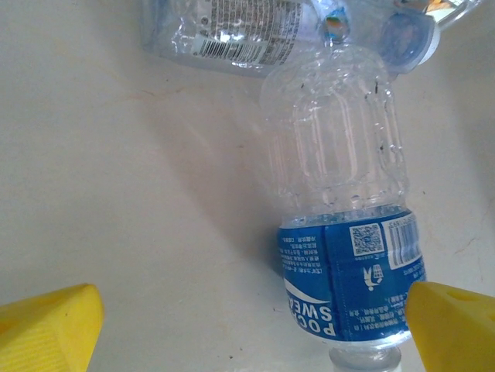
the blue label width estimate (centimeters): 5.8
